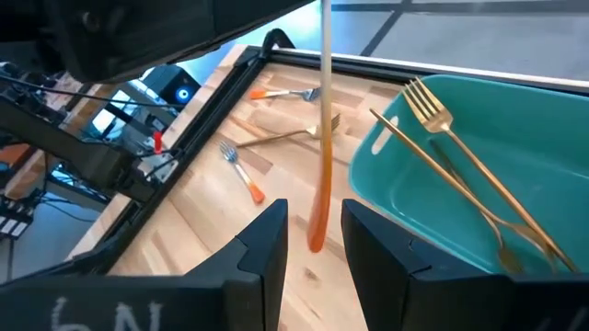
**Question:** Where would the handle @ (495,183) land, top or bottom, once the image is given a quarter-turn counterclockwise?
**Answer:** Top

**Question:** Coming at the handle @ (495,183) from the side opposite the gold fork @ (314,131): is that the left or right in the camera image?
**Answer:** Right

